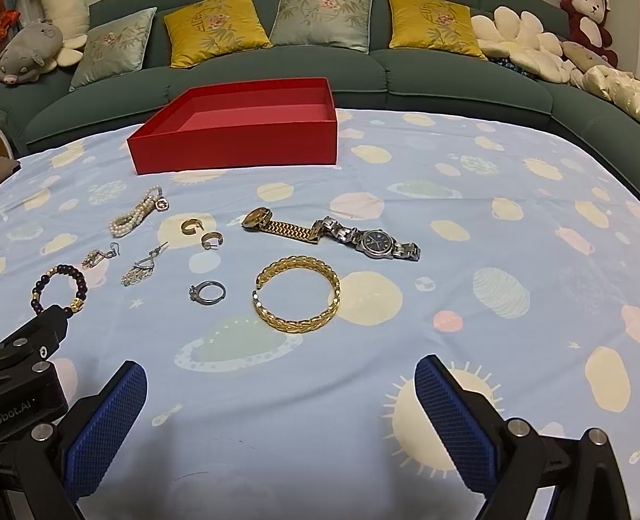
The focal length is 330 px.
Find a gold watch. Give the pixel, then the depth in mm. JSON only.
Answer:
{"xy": [280, 225], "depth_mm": 264}

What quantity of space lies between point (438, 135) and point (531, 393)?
371 millimetres

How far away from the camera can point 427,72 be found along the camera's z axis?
914 mm

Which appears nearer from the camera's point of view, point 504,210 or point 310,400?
point 310,400

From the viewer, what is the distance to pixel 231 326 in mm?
192

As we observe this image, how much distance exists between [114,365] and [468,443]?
0.623ft

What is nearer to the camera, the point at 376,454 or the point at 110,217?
the point at 376,454

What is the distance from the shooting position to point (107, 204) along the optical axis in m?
0.302

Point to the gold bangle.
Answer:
(298, 296)

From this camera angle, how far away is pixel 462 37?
1070 mm

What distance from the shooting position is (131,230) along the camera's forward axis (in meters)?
0.267

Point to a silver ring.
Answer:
[208,292]

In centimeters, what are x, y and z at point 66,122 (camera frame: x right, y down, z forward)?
(-91.9, -52.3, 87.6)

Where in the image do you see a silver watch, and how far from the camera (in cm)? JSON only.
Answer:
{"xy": [371, 239], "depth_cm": 24.5}

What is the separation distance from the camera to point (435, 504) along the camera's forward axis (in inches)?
4.52

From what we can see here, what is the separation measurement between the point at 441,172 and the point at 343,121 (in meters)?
0.181

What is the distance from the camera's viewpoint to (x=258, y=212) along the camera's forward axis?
0.263m

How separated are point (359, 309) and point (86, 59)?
168.1 centimetres

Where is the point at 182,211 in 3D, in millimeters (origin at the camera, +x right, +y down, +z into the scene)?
(-127, -46, 286)

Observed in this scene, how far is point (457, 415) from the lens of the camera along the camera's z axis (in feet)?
0.270

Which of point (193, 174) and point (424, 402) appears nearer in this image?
point (424, 402)
